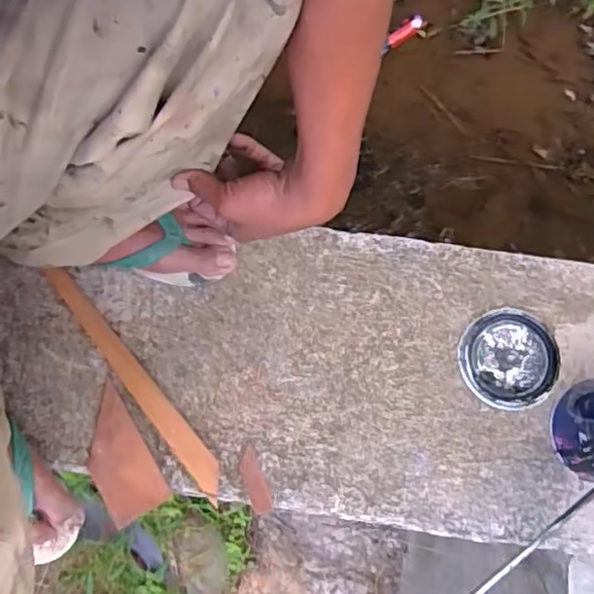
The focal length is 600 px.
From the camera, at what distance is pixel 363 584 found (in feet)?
3.765

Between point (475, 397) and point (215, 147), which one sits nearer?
point (215, 147)

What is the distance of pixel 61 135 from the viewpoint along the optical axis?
0.330m

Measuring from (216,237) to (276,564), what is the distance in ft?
2.562

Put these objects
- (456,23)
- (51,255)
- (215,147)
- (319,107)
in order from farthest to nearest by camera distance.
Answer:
(456,23) > (51,255) > (215,147) > (319,107)

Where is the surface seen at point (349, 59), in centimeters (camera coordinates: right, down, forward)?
(3.0, -13.7, 35.0)

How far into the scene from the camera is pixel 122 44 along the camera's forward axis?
286 mm

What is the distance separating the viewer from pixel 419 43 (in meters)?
1.487

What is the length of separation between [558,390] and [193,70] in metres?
0.509

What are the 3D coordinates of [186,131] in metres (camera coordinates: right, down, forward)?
(-0.067, -0.100, 0.365)

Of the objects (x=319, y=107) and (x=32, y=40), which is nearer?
(x=32, y=40)

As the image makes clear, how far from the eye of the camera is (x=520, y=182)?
144.7cm

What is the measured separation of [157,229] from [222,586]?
2.688 ft

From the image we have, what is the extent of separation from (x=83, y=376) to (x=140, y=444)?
3.71 inches

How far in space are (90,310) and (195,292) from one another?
0.112 metres

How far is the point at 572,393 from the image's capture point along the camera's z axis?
612 millimetres

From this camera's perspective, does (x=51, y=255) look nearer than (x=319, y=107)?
No

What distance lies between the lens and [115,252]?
599 mm

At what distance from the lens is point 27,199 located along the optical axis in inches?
15.93

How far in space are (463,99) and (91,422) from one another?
3.965 ft

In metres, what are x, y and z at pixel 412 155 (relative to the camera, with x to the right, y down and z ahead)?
(0.276, -0.339, 1.446)

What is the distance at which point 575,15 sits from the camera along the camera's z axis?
1486 mm

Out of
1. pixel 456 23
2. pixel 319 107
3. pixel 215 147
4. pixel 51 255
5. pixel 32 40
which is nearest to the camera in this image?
pixel 32 40
